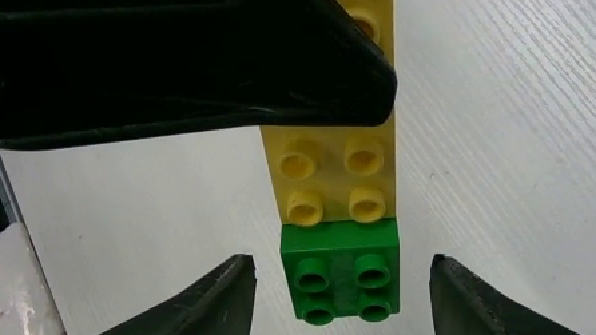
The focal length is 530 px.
### Compute the depth of the small green brick located at (340, 264) in camera coordinates. [mm] Leave out the unit.
135

